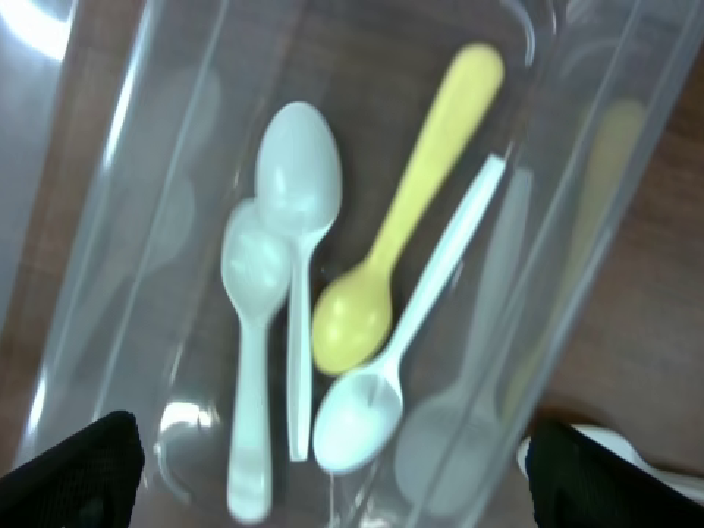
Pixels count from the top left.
Q1. How far should I advance the hand so its fingertips are level with the container located at (231, 57) (cm)?
A1. Around 16.8 centimetres

Q2. Is the container located at (231, 57) positioned to the left or right of the gripper in this frame?
A2. Left

